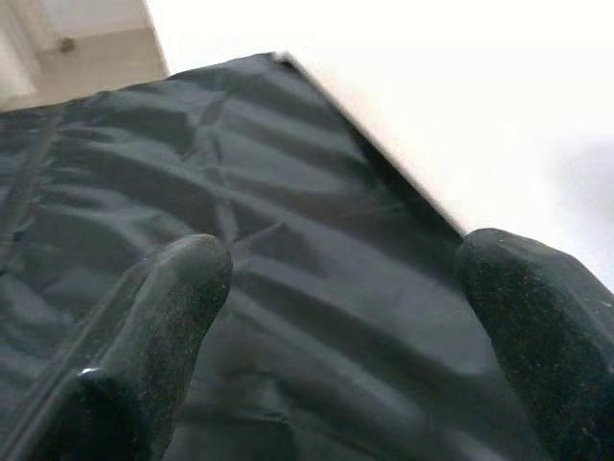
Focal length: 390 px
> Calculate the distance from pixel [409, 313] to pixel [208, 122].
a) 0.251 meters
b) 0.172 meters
a)
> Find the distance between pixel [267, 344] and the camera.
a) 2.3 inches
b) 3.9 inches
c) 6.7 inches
c)
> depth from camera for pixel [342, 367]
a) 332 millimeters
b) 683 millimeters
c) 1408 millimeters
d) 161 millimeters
d)
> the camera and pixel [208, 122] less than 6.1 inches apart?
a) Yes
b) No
b)
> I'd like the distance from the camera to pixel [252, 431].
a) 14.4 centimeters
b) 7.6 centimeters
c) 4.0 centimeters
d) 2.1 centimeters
a)
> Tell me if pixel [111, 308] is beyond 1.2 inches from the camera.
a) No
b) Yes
b)
